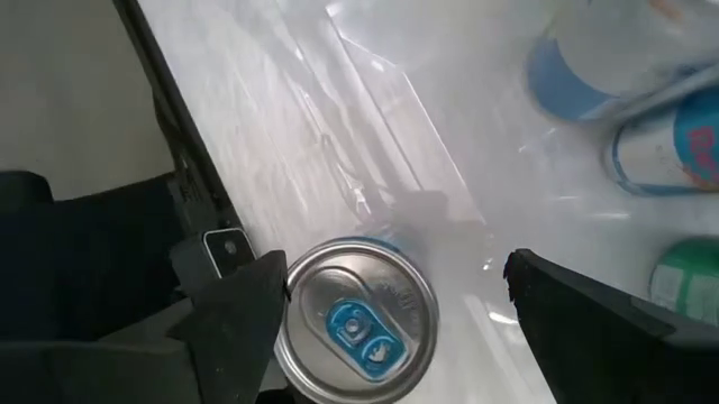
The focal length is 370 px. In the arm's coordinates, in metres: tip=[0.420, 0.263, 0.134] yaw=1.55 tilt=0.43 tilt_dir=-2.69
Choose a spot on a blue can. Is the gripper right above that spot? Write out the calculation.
Blue can: at (357, 320)
Where the gripper would land: (422, 235)
Offset right in the picture ~ -0.018 m
Offset up in the picture ~ -0.024 m
Picture right, in the arm's axes = (cos(yaw), sin(yaw)) = (cos(1.55), sin(1.55)) = (0.021, 1.000)
Picture up, in the arm's axes = (-sin(yaw), cos(yaw)) = (-1.000, 0.021)
Move = offset right * picture right + offset up * picture up = -0.018 * (0.021, 1.000) + (-0.024) * (-1.000, 0.021) = (0.024, -0.019) m
Target = tip + move = (0.420, 0.263) + (0.024, -0.019) = (0.444, 0.244) m
Distance to move = sqrt(0.024**2 + (-0.019)**2) = 0.031 m
Lined up (within 0.02 m)? 0.031 >= 0.02, so no
